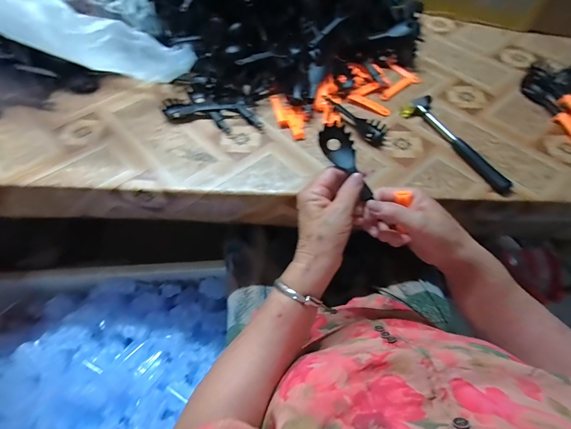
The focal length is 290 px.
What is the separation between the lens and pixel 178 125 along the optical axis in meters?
0.491

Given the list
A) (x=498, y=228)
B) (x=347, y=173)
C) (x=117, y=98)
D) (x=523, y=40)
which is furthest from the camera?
(x=523, y=40)

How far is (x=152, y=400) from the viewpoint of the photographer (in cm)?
52.7

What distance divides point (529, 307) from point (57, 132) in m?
0.705

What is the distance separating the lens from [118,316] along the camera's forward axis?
25.54 inches

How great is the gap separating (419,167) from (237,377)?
0.382 meters

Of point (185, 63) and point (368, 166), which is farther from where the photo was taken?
point (185, 63)

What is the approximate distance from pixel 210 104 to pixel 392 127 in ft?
1.065

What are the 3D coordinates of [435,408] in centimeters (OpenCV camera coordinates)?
(11.7, 15.1, 22.5)

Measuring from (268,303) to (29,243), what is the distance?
107.6cm

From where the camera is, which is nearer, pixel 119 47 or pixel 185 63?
pixel 119 47

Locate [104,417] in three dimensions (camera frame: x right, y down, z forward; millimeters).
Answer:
(-331, 371, 525)

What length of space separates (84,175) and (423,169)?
0.518 metres

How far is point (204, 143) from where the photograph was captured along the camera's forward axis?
1.541 feet

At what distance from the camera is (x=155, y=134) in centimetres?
48.0

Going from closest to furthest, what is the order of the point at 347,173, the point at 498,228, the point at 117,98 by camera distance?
1. the point at 347,173
2. the point at 498,228
3. the point at 117,98

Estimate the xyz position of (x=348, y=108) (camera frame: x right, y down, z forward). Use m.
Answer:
(0.116, -0.197, 0.533)

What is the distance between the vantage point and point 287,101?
20.08 inches

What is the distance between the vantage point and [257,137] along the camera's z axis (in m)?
0.480

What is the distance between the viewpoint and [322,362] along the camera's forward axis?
0.902 ft

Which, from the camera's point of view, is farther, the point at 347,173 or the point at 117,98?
the point at 117,98

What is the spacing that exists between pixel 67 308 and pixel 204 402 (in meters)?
0.622

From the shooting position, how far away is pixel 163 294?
0.684 m
